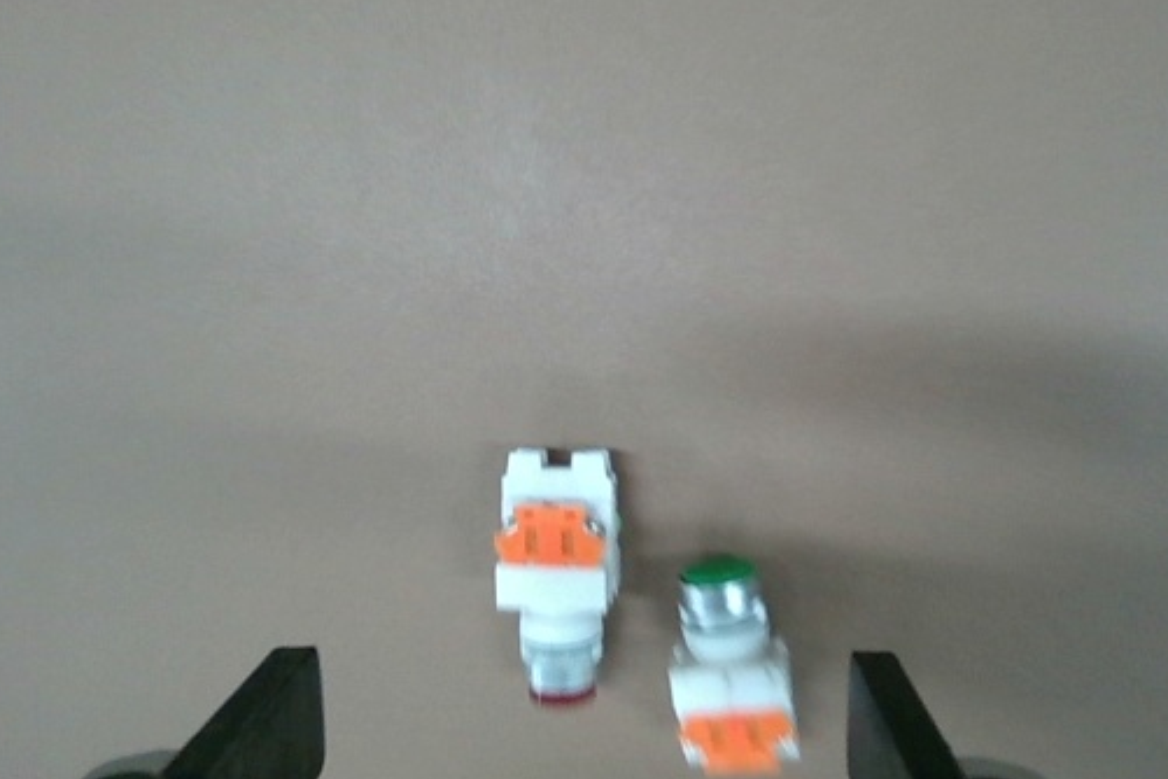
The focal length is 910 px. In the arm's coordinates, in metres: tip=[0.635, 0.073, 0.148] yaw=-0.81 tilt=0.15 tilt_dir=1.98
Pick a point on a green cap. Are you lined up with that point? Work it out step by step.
Green cap: at (719, 570)
Where the gripper would land: (672, 523)
Gap right in the picture: about 0.016 m
Gap up in the picture: about -0.014 m
Picture right, in the arm's axes = (cos(yaw), sin(yaw)) = (cos(-0.81), sin(-0.81)) = (0.689, -0.724)
Picture up, in the arm's axes = (-sin(yaw), cos(yaw)) = (0.724, 0.689)
Move = gap right * picture right + gap up * picture up = 0.016 * (0.689, -0.724) + (-0.014) * (0.724, 0.689) = (0.001, -0.021) m
Goal = tip + move = (0.635, 0.073) + (0.001, -0.021) = (0.636, 0.052) m
Distance to move = sqrt(0.001^2 + (-0.021)^2) = 0.021 m
Lined up (within 0.02 m)? 0.021 >= 0.02, so no
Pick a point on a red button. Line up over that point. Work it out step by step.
Red button: at (558, 572)
Where the gripper would land: (672, 523)
Gap right in the picture: about -0.034 m
Gap up in the picture: about -0.011 m
Picture right, in the arm's axes = (cos(yaw), sin(yaw)) = (cos(-0.81), sin(-0.81)) = (0.689, -0.724)
Picture up, in the arm's axes = (-sin(yaw), cos(yaw)) = (0.724, 0.689)
Move = gap right * picture right + gap up * picture up = -0.034 * (0.689, -0.724) + (-0.011) * (0.724, 0.689) = (-0.031, 0.017) m
Goal = tip + move = (0.635, 0.073) + (-0.031, 0.017) = (0.604, 0.090) m
Distance to move = sqrt((-0.031)^2 + 0.017^2) = 0.035 m
Lined up to begin with (within 0.02 m)? 0.035 >= 0.02, so no
